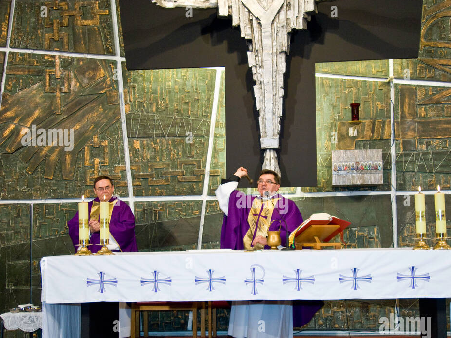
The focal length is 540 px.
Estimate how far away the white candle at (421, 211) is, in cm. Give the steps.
Opposite edges: (419, 187), (421, 234)
Physical span: about 38.4 cm
Apparent span = sqrt((421 - 419)^2 + (234 - 187)^2) = 47 px
Depth = focal length * physical span / apparent span = 540 * 38.4 / 47 = 441.2 cm
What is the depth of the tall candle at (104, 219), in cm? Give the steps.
Opposite edges: (104, 200), (105, 243)
Physical span: about 35.6 cm
Apparent span = sqrt((105 - 104)^2 + (243 - 200)^2) = 43 px
Depth = focal length * physical span / apparent span = 540 * 35.6 / 43 = 447.1 cm
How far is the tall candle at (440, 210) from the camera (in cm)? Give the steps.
Opposite edges: (438, 186), (441, 234)
Physical span: about 38.4 cm
Apparent span = sqrt((441 - 438)^2 + (234 - 186)^2) = 48 px
Depth = focal length * physical span / apparent span = 540 * 38.4 / 48 = 432.0 cm
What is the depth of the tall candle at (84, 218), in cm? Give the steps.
Opposite edges: (83, 195), (84, 240)
Physical span: about 38.1 cm
Apparent span = sqrt((84 - 83)^2 + (240 - 195)^2) = 45 px
Depth = focal length * physical span / apparent span = 540 * 38.1 / 45 = 457.2 cm
